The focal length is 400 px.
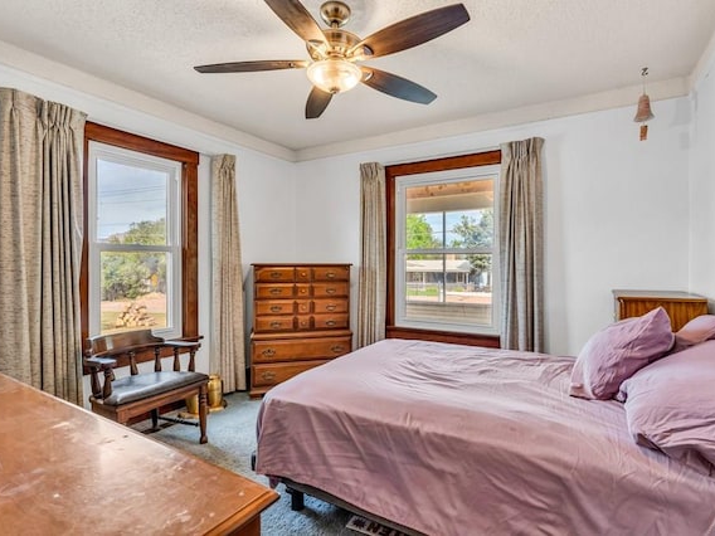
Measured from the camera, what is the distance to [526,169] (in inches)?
135

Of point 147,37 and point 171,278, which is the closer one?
point 147,37

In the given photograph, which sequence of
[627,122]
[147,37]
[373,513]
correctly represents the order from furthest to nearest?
[627,122] > [147,37] > [373,513]

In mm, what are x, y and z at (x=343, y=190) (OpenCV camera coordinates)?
(-160, -871, 4513)

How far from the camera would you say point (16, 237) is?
254cm

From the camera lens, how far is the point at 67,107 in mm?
2756

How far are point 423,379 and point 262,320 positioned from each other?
7.13ft

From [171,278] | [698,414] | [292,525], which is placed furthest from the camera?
[171,278]

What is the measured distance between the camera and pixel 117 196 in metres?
3.29

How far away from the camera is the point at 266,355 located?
3.82 metres

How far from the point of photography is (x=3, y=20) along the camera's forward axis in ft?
7.45

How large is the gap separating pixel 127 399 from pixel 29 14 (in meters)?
2.22

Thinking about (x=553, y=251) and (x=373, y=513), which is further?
(x=553, y=251)

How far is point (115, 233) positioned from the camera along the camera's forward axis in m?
3.26

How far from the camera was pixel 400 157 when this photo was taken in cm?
416

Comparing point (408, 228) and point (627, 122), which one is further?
point (408, 228)

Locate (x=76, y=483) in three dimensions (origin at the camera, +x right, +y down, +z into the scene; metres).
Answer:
(-0.53, 0.41, 0.77)

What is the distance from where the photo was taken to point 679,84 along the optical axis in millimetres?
2888

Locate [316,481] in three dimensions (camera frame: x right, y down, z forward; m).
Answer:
(-0.18, 0.95, 1.79)

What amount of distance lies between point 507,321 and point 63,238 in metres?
3.43

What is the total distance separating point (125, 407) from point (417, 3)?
2.83 meters

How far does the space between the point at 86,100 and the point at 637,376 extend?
3.76 meters

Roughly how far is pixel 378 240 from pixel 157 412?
253 cm
